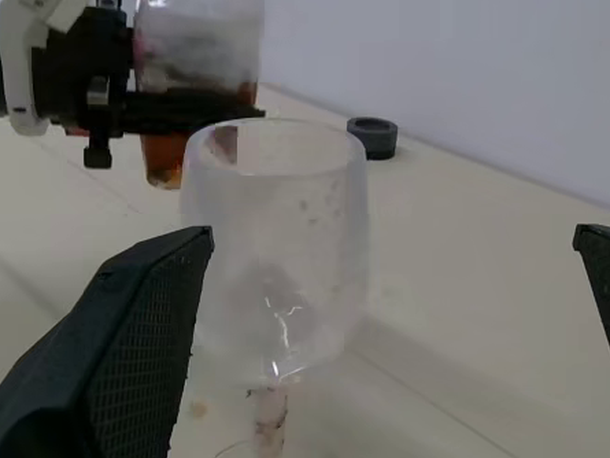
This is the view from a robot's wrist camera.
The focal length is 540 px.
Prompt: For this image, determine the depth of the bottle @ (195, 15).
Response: 0.214 metres

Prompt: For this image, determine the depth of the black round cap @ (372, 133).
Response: 0.637 metres

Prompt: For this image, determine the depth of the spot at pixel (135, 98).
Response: 0.238 metres

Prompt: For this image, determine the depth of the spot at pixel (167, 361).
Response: 0.082 metres

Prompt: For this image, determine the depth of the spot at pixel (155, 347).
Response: 0.077 metres

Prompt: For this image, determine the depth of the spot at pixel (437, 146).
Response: 0.675 metres

